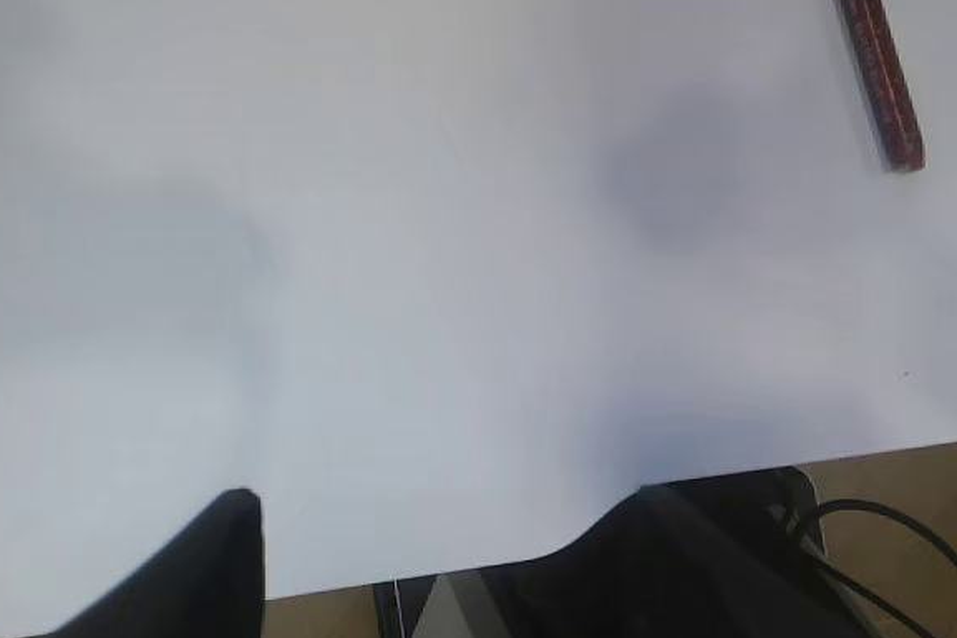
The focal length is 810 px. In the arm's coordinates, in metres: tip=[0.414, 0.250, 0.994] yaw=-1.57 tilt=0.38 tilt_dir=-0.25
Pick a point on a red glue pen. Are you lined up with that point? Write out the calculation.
Red glue pen: at (874, 58)
Going straight down, the gripper lands at: (383, 402)
Gap right in the picture ≈ 0.213 m
Gap up in the picture ≈ 0.151 m
Picture right, in the arm's axes = (cos(yaw), sin(yaw)) = (cos(-1.57), sin(-1.57)) = (0.001, -1.000)
Picture up, in the arm's axes = (-sin(yaw), cos(yaw)) = (1.000, 0.001)
Move = gap right × picture right + gap up × picture up = 0.213 × (0.001, -1.000) + 0.151 × (1.000, 0.001) = (0.151, -0.213) m
Goal = tip + move = (0.414, 0.250) + (0.151, -0.213) = (0.565, 0.037) m
Distance to move = √(0.151² + (-0.213)²) = 0.261 m
Lined up (within 0.02 m)? 0.261 ≥ 0.02, so no
